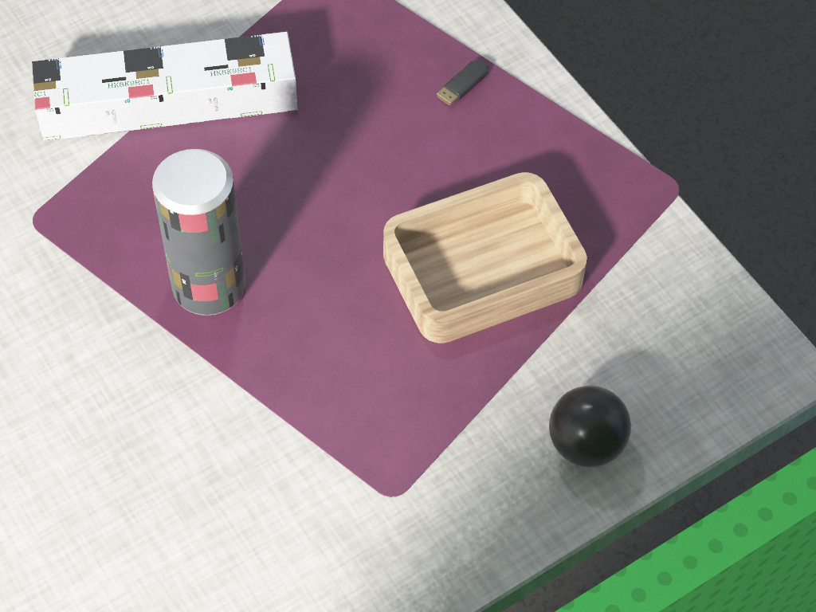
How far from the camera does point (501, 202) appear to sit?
1259 mm

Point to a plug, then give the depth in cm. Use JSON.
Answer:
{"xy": [463, 82], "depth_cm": 132.2}

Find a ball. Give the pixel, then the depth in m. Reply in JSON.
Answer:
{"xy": [590, 426], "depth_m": 1.118}

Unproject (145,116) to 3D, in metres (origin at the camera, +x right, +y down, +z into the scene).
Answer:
(-0.200, -0.144, 1.292)

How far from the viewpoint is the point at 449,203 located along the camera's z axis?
4.051 feet

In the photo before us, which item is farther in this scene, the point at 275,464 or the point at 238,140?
the point at 238,140

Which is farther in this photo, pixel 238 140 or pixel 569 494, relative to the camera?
pixel 238 140

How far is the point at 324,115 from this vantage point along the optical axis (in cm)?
131.4

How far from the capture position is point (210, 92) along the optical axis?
128.0cm

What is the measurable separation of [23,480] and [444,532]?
28.6cm

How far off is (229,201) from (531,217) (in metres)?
0.254

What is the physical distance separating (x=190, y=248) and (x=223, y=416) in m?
0.122

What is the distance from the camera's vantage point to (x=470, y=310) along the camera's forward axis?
118.7cm

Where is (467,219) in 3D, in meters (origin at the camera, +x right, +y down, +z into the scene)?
(0.044, -0.064, 1.259)

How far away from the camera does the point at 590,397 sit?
44.37 inches

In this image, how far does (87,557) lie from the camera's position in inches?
44.07

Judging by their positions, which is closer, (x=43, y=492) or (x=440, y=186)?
(x=43, y=492)

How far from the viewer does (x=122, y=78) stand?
4.199 feet

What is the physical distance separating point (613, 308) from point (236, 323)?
0.892 feet
